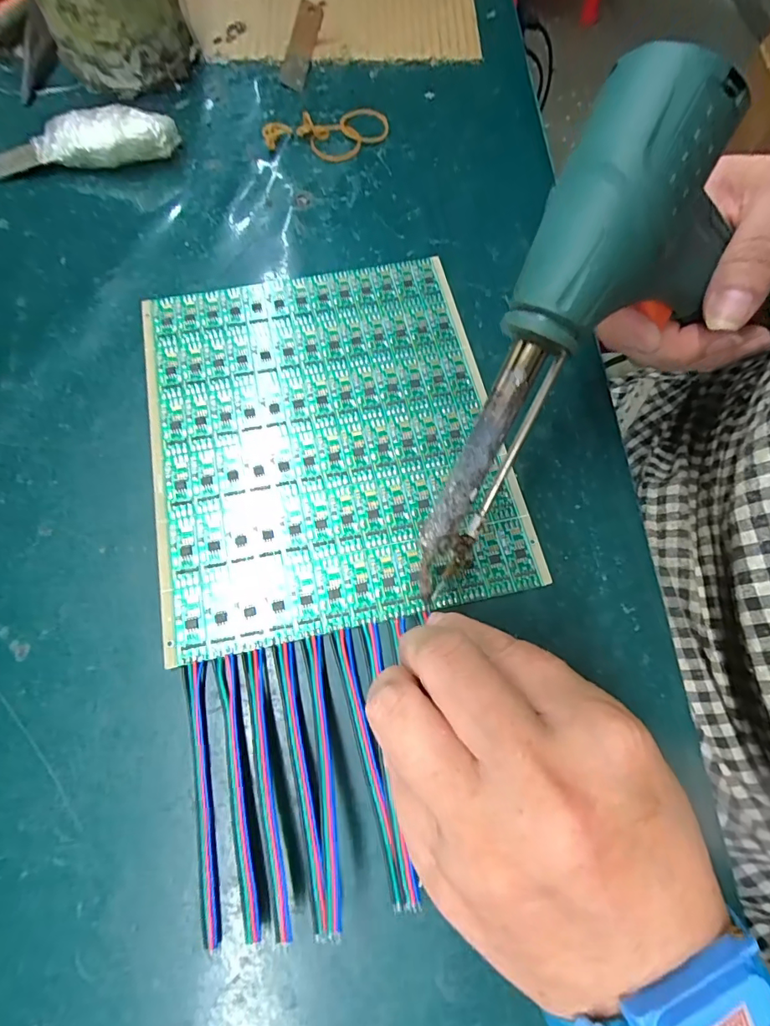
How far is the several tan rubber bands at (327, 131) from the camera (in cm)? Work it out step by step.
Edges: (263, 140), (389, 133)
True size: about 8.0 cm
Size in the image = sqrt((389 - 263)^2 + (140 - 133)^2) = 126 px
Focal length: about 490 px
Depth = focal length * true size / size in the image = 490 * 8.0 / 126 = 31.1 cm
